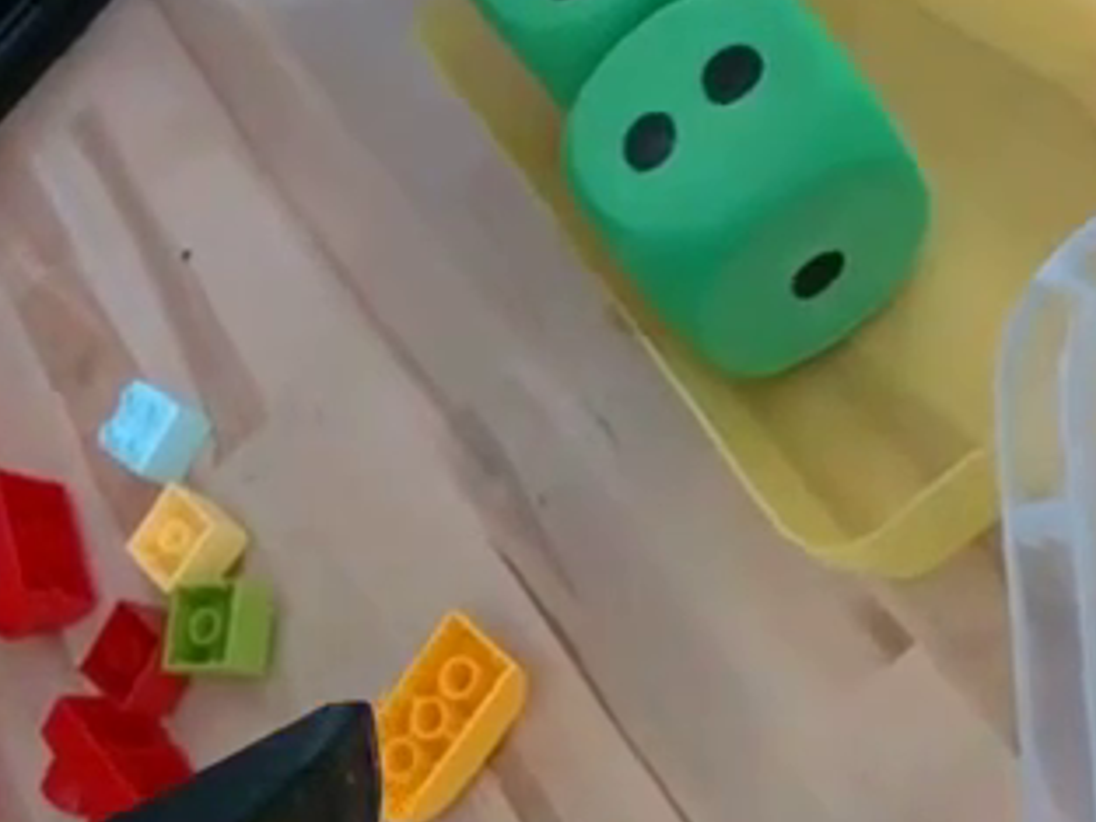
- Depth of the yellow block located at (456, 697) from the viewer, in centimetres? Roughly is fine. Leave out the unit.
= 36
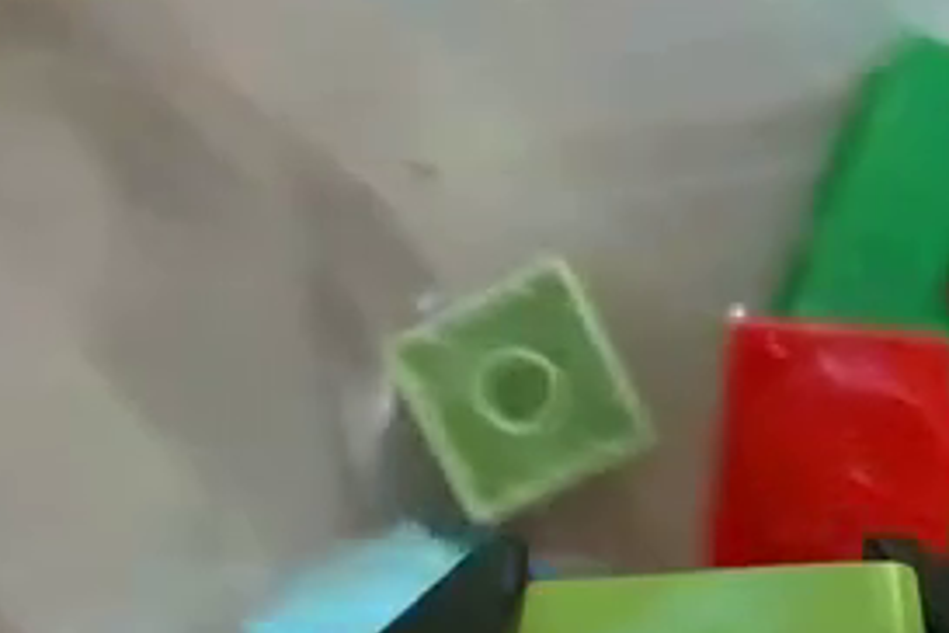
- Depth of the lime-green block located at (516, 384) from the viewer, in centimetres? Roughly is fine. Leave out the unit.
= 18
